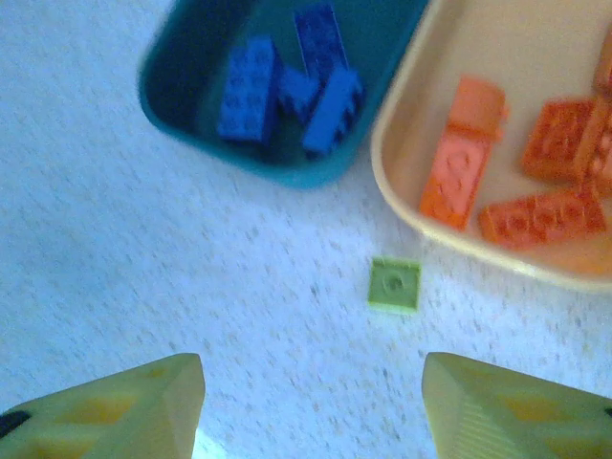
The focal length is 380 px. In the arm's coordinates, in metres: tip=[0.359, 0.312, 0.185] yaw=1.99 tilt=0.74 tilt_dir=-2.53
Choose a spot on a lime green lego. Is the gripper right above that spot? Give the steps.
Lime green lego: at (394, 277)
Going straight down, the gripper lands at: (355, 348)
Error right in the picture ≈ 0.028 m
Error up in the picture ≈ 0.043 m
Picture right, in the arm's axes = (cos(yaw), sin(yaw)) = (cos(1.99), sin(1.99)) = (-0.407, 0.913)
Picture up, in the arm's axes = (-sin(yaw), cos(yaw)) = (-0.913, -0.407)
Move = error right · picture right + error up · picture up = 0.028 · (-0.407, 0.913) + 0.043 · (-0.913, -0.407) = (-0.051, 0.008) m
Target = tip + move = (0.359, 0.312) + (-0.051, 0.008) = (0.308, 0.320) m
Length of the move = √((-0.051)² + 0.008²) = 0.052 m
Lined up (within 0.02 m)? 0.052 ≥ 0.02, so no
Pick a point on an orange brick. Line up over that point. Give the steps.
Orange brick: at (566, 214)
Going straight down, the gripper lands at: (355, 348)
Error right in the picture ≈ 0.133 m
Error up in the picture ≈ 0.078 m
Picture right, in the arm's axes = (cos(yaw), sin(yaw)) = (cos(1.99), sin(1.99)) = (-0.407, 0.913)
Picture up, in the arm's axes = (-sin(yaw), cos(yaw)) = (-0.913, -0.407)
Move = error right · picture right + error up · picture up = 0.133 · (-0.407, 0.913) + 0.078 · (-0.913, -0.407) = (-0.125, 0.090) m
Target = tip + move = (0.359, 0.312) + (-0.125, 0.090) = (0.234, 0.402) m
Length of the move = √((-0.125)² + 0.090²) = 0.154 m
Lined up before the move (within 0.02 m)? 0.154 ≥ 0.02, so no
